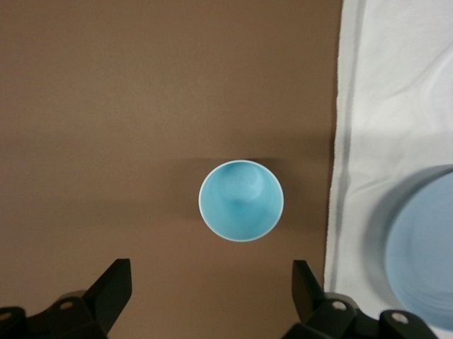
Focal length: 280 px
Query: Output the position of the blue cup relative to the camera: x, y, z in cm, axes x right, y down, z forward.
Result: 1.5, 2.5, 32.7
